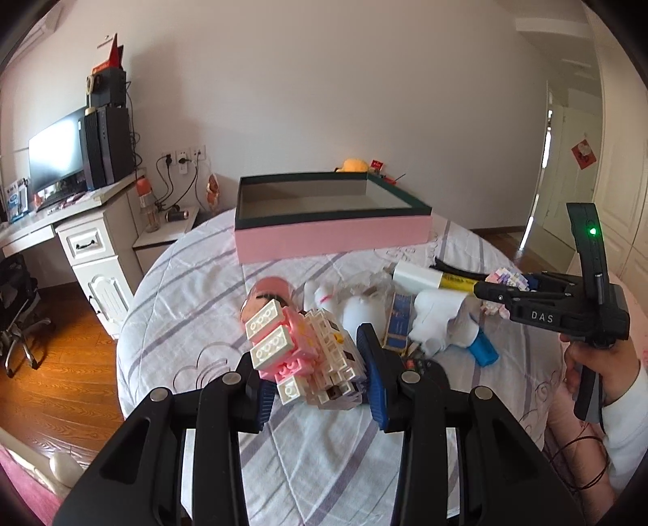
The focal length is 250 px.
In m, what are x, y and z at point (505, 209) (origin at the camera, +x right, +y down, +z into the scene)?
(2.055, -0.627, 2.129)

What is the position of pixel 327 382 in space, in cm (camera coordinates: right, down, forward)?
(0.3, 4.0, 7.8)

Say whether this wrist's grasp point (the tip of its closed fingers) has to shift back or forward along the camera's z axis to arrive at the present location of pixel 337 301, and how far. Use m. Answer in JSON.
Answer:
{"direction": "forward", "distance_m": 0.054}

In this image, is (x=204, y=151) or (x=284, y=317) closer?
(x=284, y=317)

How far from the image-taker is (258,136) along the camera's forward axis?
3.958ft

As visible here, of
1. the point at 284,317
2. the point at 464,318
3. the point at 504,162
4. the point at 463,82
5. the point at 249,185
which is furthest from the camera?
the point at 504,162

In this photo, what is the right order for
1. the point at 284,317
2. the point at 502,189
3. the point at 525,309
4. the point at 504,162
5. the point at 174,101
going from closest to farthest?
1. the point at 284,317
2. the point at 525,309
3. the point at 174,101
4. the point at 504,162
5. the point at 502,189

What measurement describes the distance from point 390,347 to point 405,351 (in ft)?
0.047

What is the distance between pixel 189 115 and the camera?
3.334 feet

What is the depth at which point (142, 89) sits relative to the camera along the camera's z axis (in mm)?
824

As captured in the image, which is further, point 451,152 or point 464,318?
point 451,152

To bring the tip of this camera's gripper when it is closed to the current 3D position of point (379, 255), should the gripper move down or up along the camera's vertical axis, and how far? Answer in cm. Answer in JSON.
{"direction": "up", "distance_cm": 5.0}

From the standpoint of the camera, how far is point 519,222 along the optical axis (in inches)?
92.50

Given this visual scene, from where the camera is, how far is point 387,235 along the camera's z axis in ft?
1.120

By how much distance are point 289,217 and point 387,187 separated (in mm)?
252

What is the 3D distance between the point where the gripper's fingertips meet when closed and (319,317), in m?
0.033

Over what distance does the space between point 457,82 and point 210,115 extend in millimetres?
1748

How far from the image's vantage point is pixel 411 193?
169.1 cm

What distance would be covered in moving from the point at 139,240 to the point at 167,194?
0.362 meters

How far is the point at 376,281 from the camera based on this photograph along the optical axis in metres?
0.255

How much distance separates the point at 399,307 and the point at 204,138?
1340mm

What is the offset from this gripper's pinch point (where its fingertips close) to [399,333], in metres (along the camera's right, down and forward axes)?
(0.069, 0.022, 0.067)

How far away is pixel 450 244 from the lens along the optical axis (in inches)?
14.44

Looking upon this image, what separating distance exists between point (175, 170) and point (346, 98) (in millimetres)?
1054

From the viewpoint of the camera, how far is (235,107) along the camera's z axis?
1.077 meters

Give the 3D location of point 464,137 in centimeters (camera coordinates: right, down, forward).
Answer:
(116.9, -103.2, 154.8)

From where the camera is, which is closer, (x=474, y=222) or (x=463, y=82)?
(x=463, y=82)
